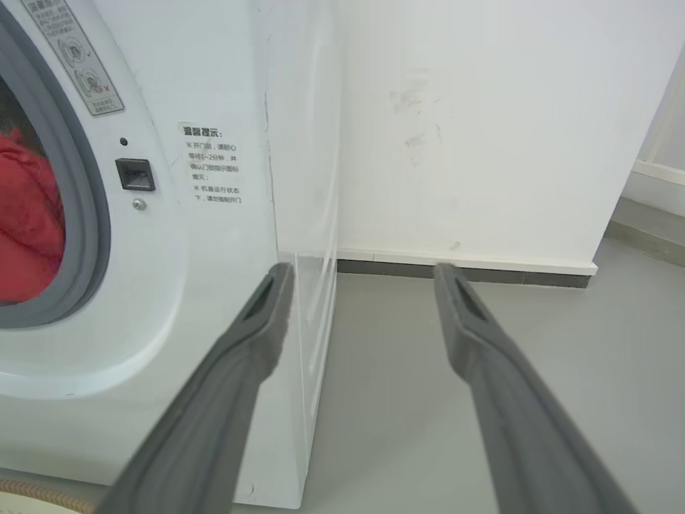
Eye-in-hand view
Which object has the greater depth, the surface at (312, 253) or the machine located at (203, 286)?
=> I think the surface at (312, 253).
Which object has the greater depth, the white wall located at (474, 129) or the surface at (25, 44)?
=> I think the white wall located at (474, 129).
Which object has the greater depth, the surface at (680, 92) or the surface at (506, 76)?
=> I think the surface at (680, 92).
